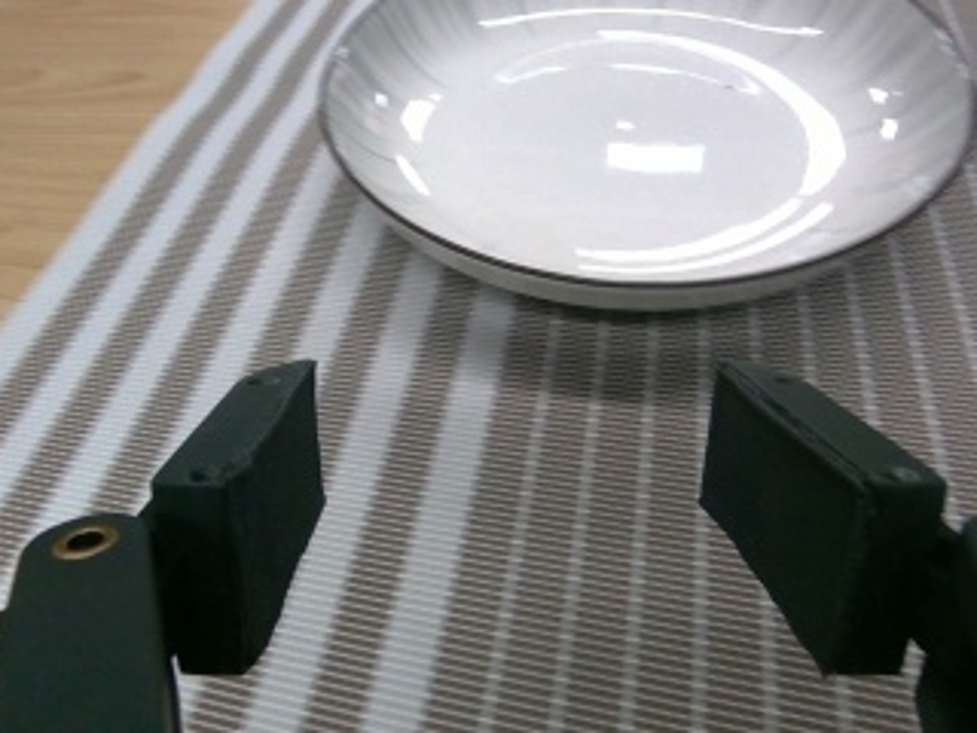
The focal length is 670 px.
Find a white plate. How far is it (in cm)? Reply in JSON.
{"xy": [633, 154], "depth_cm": 21.1}
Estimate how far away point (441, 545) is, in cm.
14.6
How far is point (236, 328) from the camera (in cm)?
18.9
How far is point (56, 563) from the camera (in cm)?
6.1
